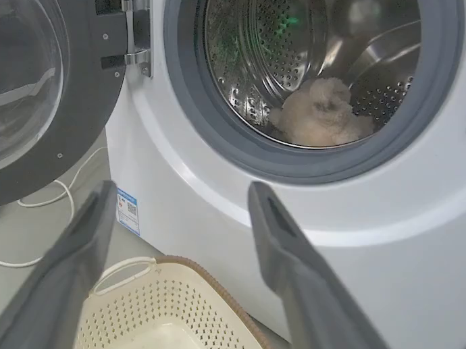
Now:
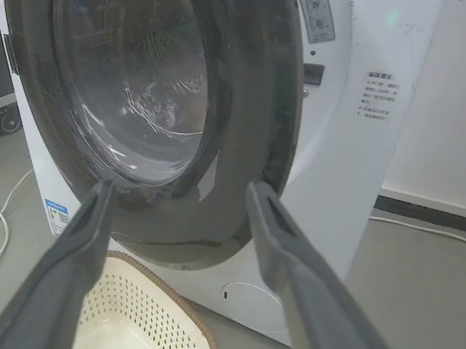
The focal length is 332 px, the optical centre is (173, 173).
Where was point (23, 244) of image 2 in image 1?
hidden
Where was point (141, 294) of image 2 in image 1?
[209, 309]
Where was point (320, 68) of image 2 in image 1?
out of view
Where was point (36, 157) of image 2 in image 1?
[113, 144]
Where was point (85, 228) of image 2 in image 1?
on the gripper
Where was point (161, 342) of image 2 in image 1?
out of view
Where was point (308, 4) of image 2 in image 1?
out of view
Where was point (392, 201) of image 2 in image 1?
out of view
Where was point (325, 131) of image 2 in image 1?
out of view
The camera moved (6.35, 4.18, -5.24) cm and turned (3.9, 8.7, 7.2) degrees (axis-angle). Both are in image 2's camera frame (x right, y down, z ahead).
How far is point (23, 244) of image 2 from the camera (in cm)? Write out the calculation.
In image 1: hidden, so can't triangulate
Depth ≈ 83.1 cm
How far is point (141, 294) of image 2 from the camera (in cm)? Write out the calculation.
In image 1: (209, 309)
Lens distortion: small
With the camera's turn undone = (209, 309) rotated by (-3.9, -8.7, -7.2) degrees = (177, 332)
Parallax in y = 332 - 294 = 38 px
Pixels from centre = 332 - 173 = 159 px
Depth = (focal length * move down - pixels from centre * move ahead) / parallax = (332 * 4.18 - 159 * (-5.24)) / 38 = (1387.76 - (-833.16)) / 38 = 2220.92 / 38 = 58.4 cm
